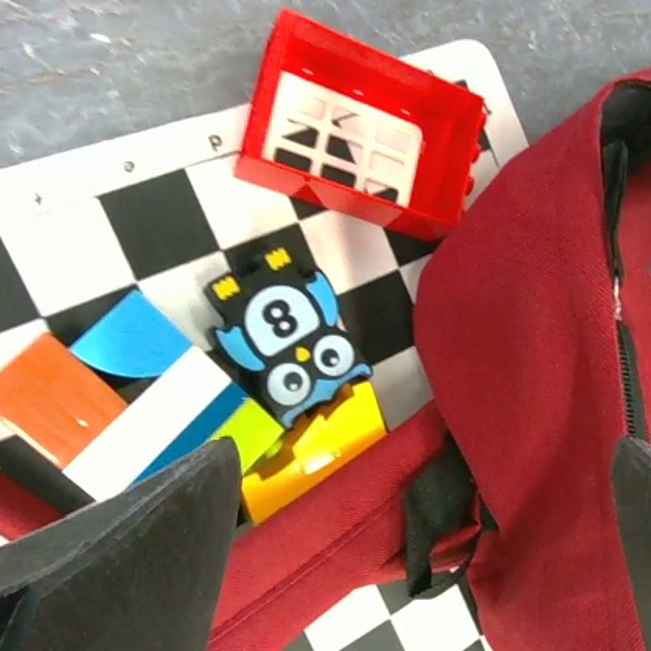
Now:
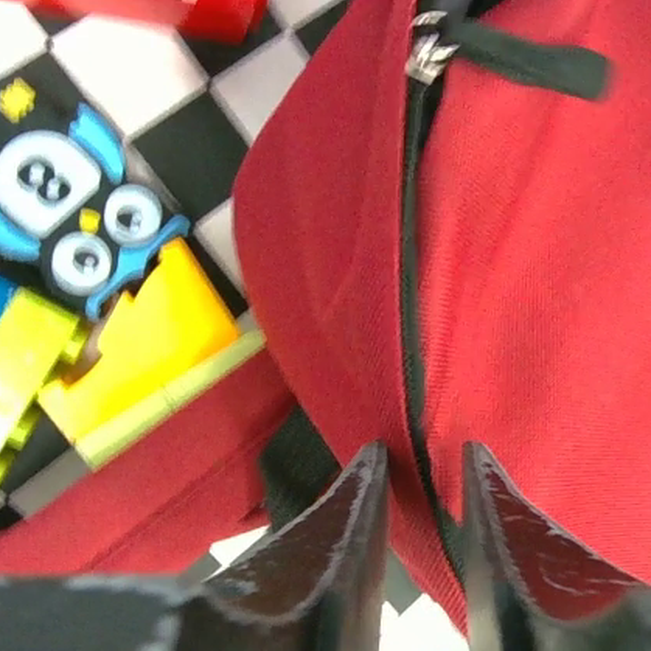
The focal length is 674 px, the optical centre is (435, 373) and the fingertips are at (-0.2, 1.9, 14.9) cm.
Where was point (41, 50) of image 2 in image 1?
[291, 226]
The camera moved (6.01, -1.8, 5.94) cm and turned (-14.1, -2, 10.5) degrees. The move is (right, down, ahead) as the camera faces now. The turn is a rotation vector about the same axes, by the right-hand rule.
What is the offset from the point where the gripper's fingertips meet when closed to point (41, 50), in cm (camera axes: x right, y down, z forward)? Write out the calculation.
Match in image 1: (291, 226)
Lens distortion: small
With the camera's turn undone = (291, 226) rotated by (14.1, 2, -10.5) degrees = (262, 72)
Disparity in x = 262 − 41 = 221 px
Pixels from centre = 262 − 435 = -173 px
Depth = (focal length × move right − pixels from centre × move ahead) ÷ disparity = (674 × 6.01 − (-173) × 5.94) ÷ 221 = (4050.74 − (-1027.62)) ÷ 221 = 5078.36 ÷ 221 = 23.0 cm
Right of the camera ≈ -13.6 cm
Down from the camera ≈ -11.2 cm
From the fingertips = (right, down, depth) − fingertips = (-13.6, -11.2, 23.0) − (-0.2, 1.9, 14.9) = (-13.4, -13.1, 8.1) cm
Would the fingertips close on that exact spot? no
